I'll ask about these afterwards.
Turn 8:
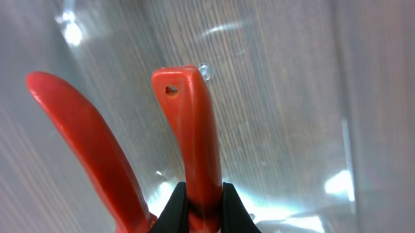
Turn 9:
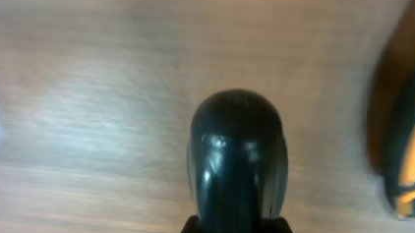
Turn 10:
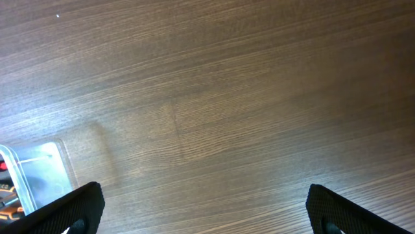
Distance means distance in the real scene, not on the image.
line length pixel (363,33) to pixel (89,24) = 44 centimeters.
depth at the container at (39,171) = 34 centimeters.
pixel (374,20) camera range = 33 centimeters.
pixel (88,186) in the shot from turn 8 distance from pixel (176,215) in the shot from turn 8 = 14 centimeters.
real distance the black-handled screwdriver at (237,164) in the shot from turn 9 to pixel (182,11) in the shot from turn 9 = 7 centimeters.
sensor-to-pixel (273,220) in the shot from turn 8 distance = 17 centimeters.
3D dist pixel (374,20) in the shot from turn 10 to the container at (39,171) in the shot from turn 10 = 59 centimeters.
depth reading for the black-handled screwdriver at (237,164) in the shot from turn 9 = 7 centimeters.
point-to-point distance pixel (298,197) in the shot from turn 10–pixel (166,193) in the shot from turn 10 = 22 centimeters.
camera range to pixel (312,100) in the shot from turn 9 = 12 centimeters.
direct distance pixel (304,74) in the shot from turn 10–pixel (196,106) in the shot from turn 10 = 18 centimeters.
